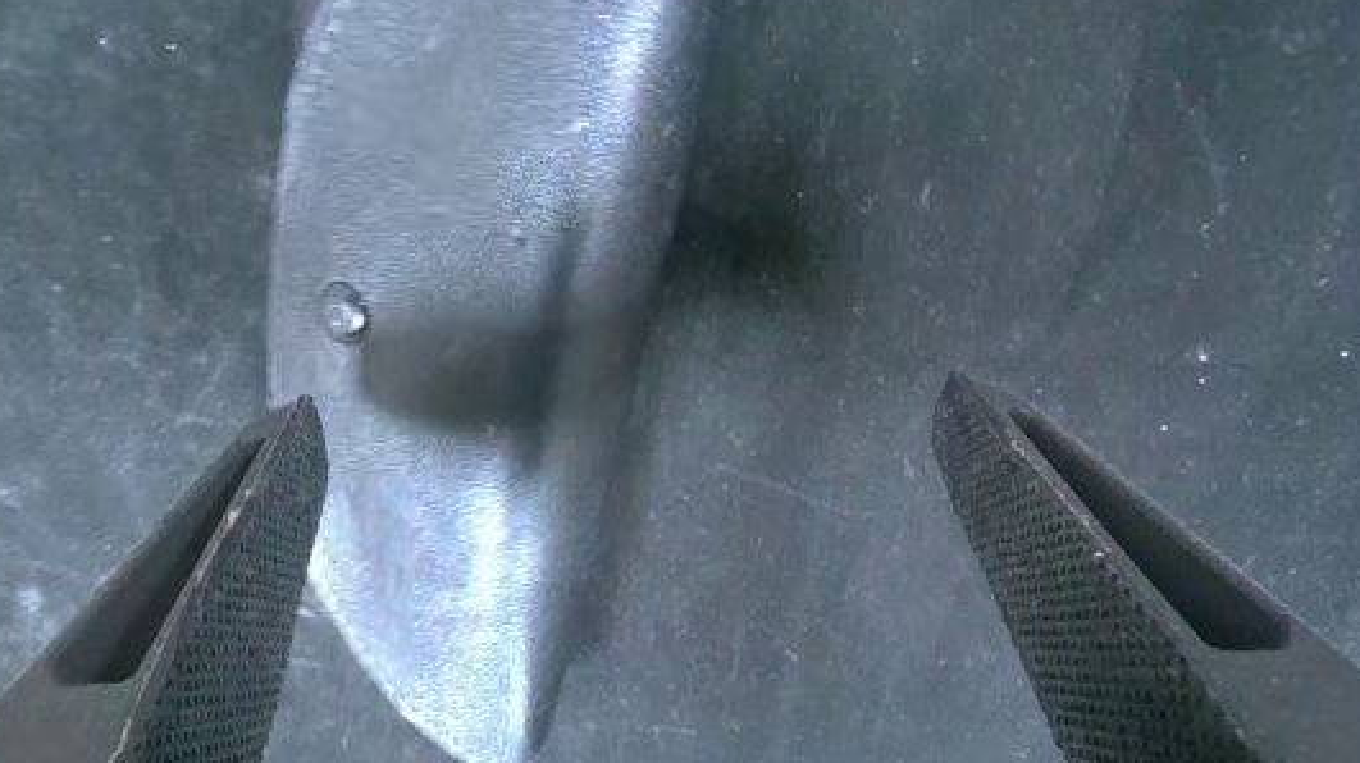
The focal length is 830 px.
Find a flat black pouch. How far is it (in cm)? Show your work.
Position in the image: (452, 497)
Endpoints: (267, 339), (625, 384)
Apparent span = √((625 - 267)² + (384 - 339)²) = 361 px
Actual span ≈ 6.3 cm
Depth = focal length · actual span / apparent span = 830 · 6.3 / 361 = 14.5 cm
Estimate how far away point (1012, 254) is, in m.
0.153
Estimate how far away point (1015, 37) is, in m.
0.138
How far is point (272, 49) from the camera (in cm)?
14.6
